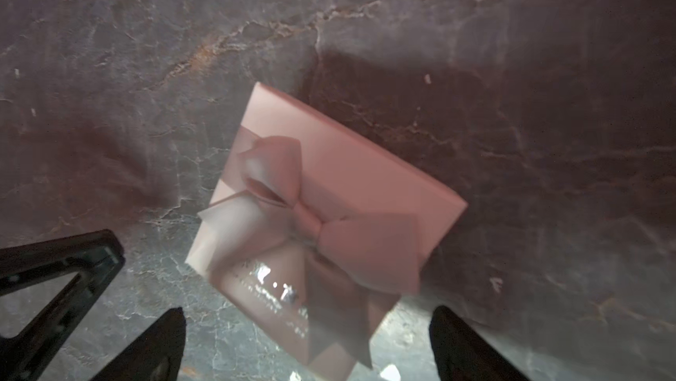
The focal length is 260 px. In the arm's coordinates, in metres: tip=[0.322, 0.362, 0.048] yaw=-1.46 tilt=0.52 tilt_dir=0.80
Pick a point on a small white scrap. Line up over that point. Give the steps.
Small white scrap: at (390, 373)
Where the gripper would land: (305, 325)
Error right in the image ≈ 0.028 m
Error up in the image ≈ -0.034 m
Image right, in the arm's axes = (cos(yaw), sin(yaw)) = (cos(-1.46), sin(-1.46)) = (0.111, -0.994)
Image up, in the arm's axes = (-sin(yaw), cos(yaw)) = (0.994, 0.111)
Move = error right · image right + error up · image up = 0.028 · (0.111, -0.994) + (-0.034) · (0.994, 0.111) = (-0.031, -0.032) m
Target = tip + move = (0.322, 0.362) + (-0.031, -0.032) = (0.291, 0.330) m
Length of the move = √((-0.031)² + (-0.032)²) = 0.045 m
Already lined up (within 0.02 m)? 0.045 ≥ 0.02, so no
